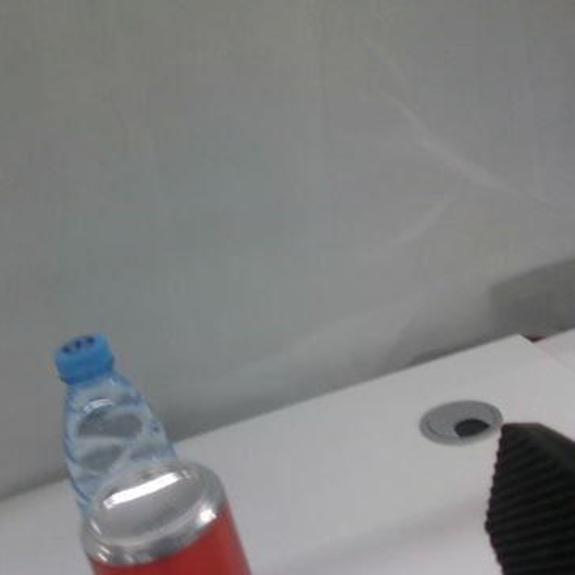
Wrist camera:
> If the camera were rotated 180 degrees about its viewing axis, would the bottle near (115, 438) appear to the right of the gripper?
yes
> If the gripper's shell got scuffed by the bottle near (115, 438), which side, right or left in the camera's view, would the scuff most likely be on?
left
